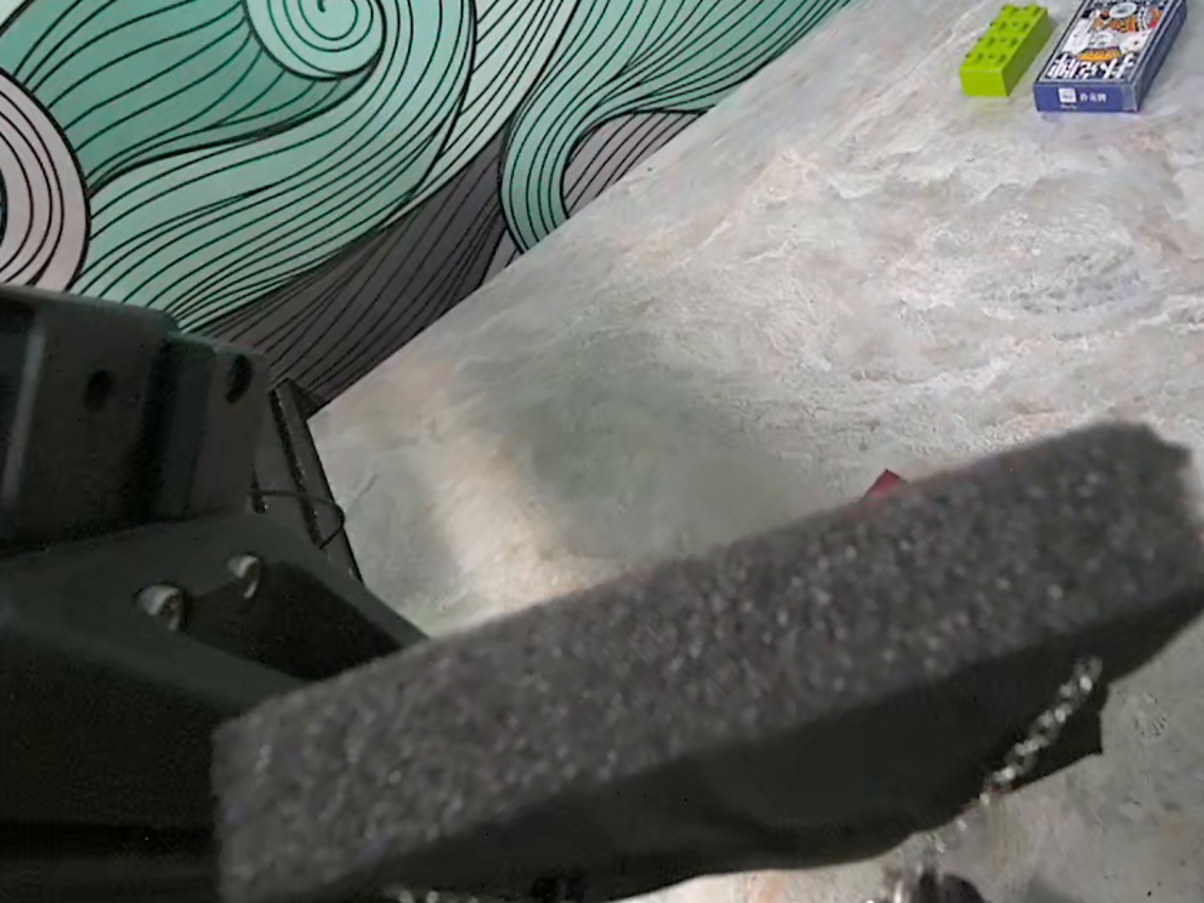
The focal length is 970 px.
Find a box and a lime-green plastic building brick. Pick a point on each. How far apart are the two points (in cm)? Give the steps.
Box: pixel (1110, 50), depth ≈ 57.5 cm
Lime-green plastic building brick: pixel (995, 62), depth ≈ 61.5 cm
Gap in the image plane ≈ 5.7 cm
Depth gap = 61.5 - 57.5 = 4.0 cm
Total distance = sqrt(gap in the image plane^2 + depth gap^2) = sqrt(5.7^2 + 4.0^2) = 7.0 cm
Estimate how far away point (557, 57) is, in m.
0.74
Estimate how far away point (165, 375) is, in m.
0.14
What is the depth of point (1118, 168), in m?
0.53
